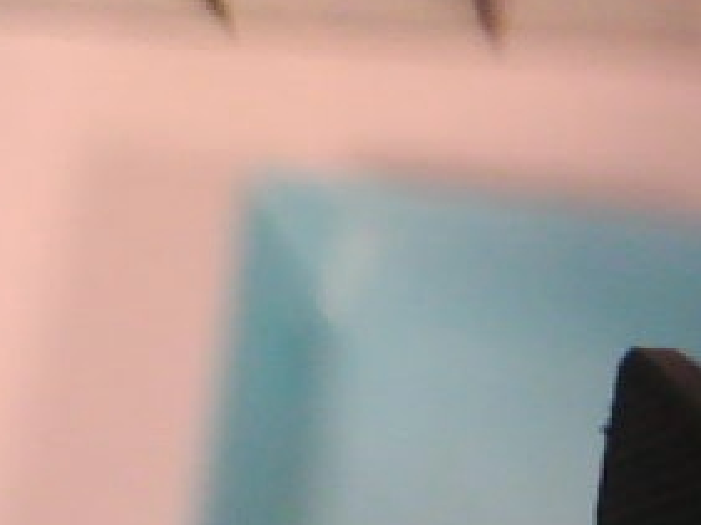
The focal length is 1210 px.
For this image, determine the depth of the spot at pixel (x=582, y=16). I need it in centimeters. Estimated at 47.0 centimeters.
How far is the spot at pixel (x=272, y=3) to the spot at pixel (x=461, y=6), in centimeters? My estimate is 7.7 centimeters.
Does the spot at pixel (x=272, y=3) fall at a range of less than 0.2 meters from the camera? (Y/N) N.
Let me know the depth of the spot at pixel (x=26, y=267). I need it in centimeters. 49.2 centimeters, roughly.
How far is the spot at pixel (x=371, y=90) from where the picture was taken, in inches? 20.3 inches from the camera.
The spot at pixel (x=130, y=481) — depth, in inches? Estimated at 17.8 inches.
